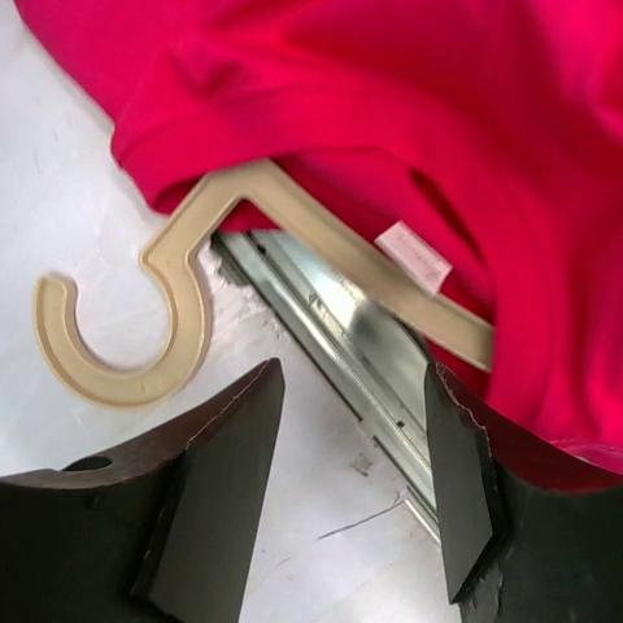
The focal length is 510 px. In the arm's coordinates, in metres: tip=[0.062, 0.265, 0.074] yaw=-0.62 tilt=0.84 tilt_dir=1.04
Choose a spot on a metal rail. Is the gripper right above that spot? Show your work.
Metal rail: at (348, 351)
Spot straight below the gripper: (374, 352)
Error right in the picture ≈ -0.011 m
Error up in the picture ≈ 0.000 m
Picture right, in the arm's axes = (cos(yaw), sin(yaw)) = (cos(-0.62), sin(-0.62)) = (0.814, -0.581)
Picture up, in the arm's axes = (-sin(yaw), cos(yaw)) = (0.581, 0.814)
Move = error right × picture right + error up × picture up = -0.011 × (0.814, -0.581) + 0.000 × (0.581, 0.814) = (-0.009, 0.006) m
Goal = tip + move = (0.062, 0.265) + (-0.009, 0.006) = (0.053, 0.271) m
Length of the move = √((-0.009)² + 0.006²) = 0.011 m
Lined up (within 0.02 m)? 0.011 < 0.02, so yes
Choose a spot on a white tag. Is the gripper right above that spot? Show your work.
White tag: at (413, 255)
Spot straight below the gripper: (374, 352)
Error right in the picture ≈ 0.016 m
Error up in the picture ≈ 0.038 m
Picture right, in the arm's axes = (cos(yaw), sin(yaw)) = (cos(-0.62), sin(-0.62)) = (0.814, -0.581)
Picture up, in the arm's axes = (-sin(yaw), cos(yaw)) = (0.581, 0.814)
Move = error right × picture right + error up × picture up = 0.016 × (0.814, -0.581) + 0.038 × (0.581, 0.814) = (0.035, 0.022) m
Goal = tip + move = (0.062, 0.265) + (0.035, 0.022) = (0.097, 0.287) m
Length of the move = √(0.035² + 0.022²) = 0.041 m
Lined up (within 0.02 m)? 0.041 ≥ 0.02, so no
